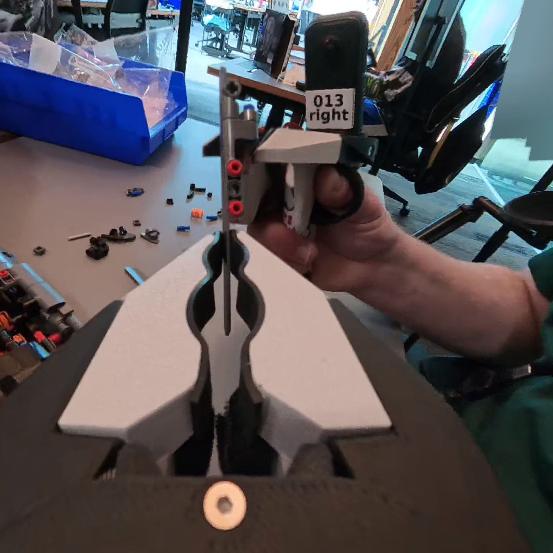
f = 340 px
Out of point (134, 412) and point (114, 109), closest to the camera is point (134, 412).
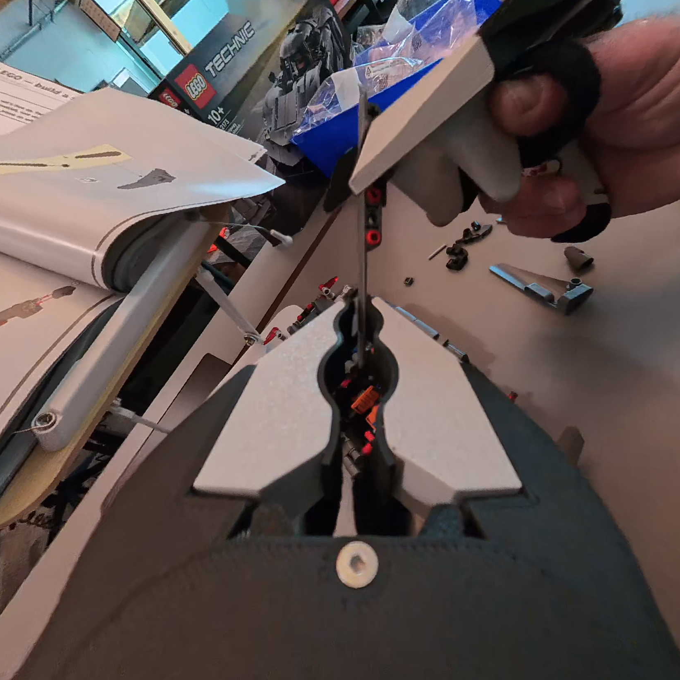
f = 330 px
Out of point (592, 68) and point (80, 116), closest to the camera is point (592, 68).
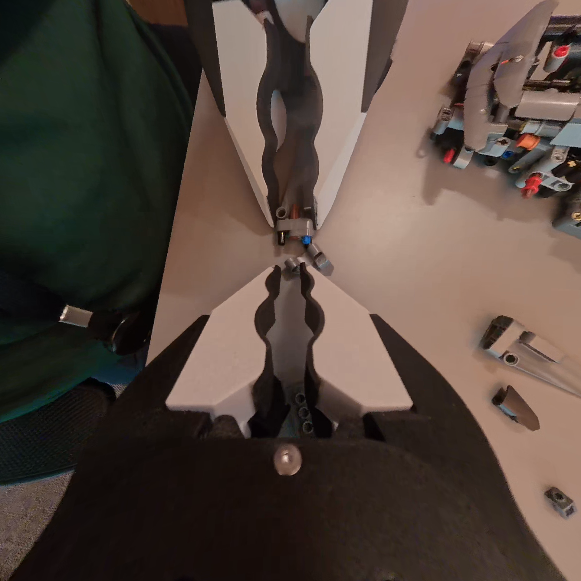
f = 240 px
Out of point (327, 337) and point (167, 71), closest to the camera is point (327, 337).
